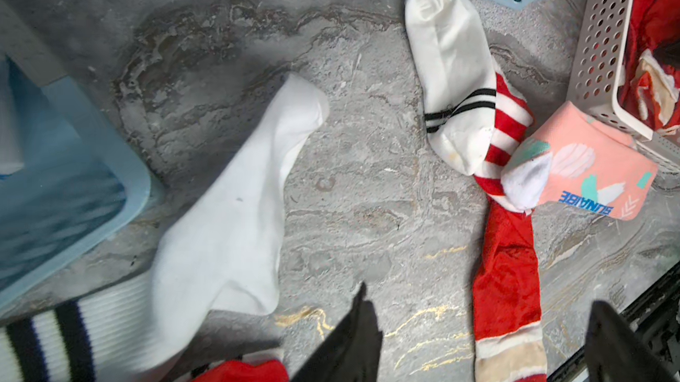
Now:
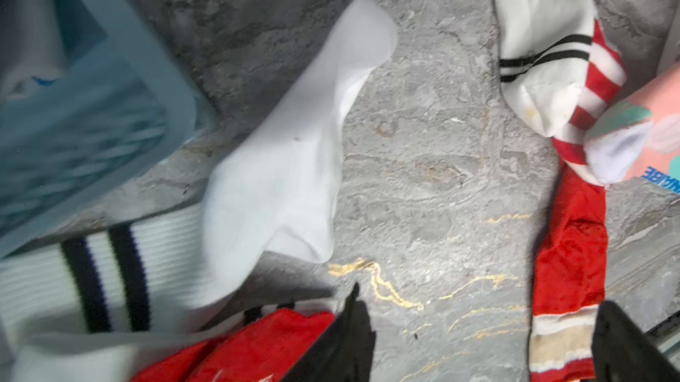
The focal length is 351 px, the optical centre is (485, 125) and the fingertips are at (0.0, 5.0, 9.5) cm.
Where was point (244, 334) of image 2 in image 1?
out of view
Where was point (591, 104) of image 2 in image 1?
[505, 143]
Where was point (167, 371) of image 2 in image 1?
out of view
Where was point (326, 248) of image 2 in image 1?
[271, 299]
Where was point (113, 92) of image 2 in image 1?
[65, 179]
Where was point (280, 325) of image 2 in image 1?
[227, 376]
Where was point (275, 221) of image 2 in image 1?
[221, 277]
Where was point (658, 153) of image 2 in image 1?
[567, 178]
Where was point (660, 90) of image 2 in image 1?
[554, 126]
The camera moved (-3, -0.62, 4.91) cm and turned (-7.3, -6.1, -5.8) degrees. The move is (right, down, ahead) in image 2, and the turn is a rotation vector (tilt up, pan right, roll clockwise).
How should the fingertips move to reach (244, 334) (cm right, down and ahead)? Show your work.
Same point in image 1: out of view, so can't triangulate
Estimated depth ≈ 18.1 cm
Right of the camera ≈ -12.4 cm
Down from the camera ≈ 10.2 cm
From the fingertips = (right, down, depth) − fingertips = (-12.4, 10.2, 18.1) − (0.0, 5.0, 9.5) = (-12.4, 5.2, 8.6) cm
Would closing now pinch that exact spot? no
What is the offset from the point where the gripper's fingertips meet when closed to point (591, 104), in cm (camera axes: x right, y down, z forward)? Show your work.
Same point in image 1: (505, 143)
Lens distortion: small
With the camera's turn undone = (505, 143) rotated by (7.3, 6.1, 5.8) degrees = (543, 102)
Parallax in x = 543 − 591 = -48 px
Pixels from centre = 543 − 485 = 58 px
Depth = (focal length × move right − pixels from centre × move ahead) / parallax = (351 × (-3) − 58 × 4.91) / (-48) = (-1053 − 284.78) / (-48) = -1337.78 / (-48) = 27.9 cm
Right of the camera = (x − centre x) × depth / focal length = (591 − 485) × 27.9 / 351 = 8.4 cm
Down from the camera = (y − centre y) × depth / focal length = (104 − 125) × 27.9 / 351 = -1.7 cm
From the fingertips = (right, down, depth) − fingertips = (8.4, -1.7, 27.9) − (0.0, 5.0, 9.5) = (8.4, -6.7, 18.4) cm
Would closing now pinch that exact spot? no
